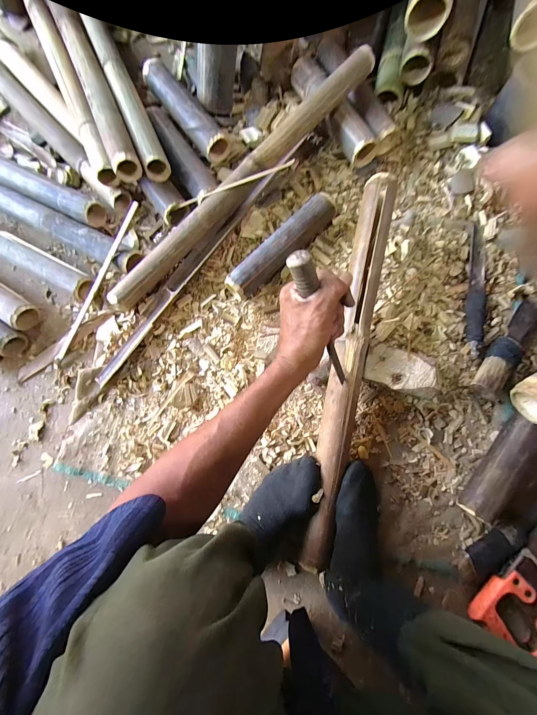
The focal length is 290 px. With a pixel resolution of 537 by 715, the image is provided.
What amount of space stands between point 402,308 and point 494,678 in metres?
0.492

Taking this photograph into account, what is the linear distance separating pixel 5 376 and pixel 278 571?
2.202ft

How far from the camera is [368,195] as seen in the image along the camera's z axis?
0.479 meters

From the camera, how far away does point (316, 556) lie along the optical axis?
1.527ft

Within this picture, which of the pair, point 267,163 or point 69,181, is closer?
point 267,163

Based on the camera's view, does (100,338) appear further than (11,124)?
No

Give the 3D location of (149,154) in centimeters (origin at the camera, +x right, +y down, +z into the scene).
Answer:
(-21.8, -37.1, 52.4)

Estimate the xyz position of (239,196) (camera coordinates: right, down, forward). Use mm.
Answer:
(-56, -313, 556)

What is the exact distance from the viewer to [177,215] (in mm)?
592

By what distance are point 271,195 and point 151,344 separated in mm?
401

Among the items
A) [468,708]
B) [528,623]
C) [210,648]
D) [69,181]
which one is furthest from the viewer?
[69,181]

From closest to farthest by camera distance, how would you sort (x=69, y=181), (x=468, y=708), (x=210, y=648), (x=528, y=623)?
(x=210, y=648) < (x=468, y=708) < (x=528, y=623) < (x=69, y=181)

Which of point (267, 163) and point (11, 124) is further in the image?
point (11, 124)

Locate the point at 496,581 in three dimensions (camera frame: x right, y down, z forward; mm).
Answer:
(375, 368, 470)

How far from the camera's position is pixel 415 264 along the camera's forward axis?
0.568 meters

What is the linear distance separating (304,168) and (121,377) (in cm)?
57.5

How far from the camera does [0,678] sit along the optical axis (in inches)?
4.83

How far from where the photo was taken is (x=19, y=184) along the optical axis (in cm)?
59.1

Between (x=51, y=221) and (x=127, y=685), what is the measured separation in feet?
2.374

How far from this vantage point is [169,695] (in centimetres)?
10.9

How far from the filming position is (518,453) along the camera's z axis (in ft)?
1.530

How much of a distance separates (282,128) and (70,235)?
0.459 m

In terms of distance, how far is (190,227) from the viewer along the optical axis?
53.9 cm
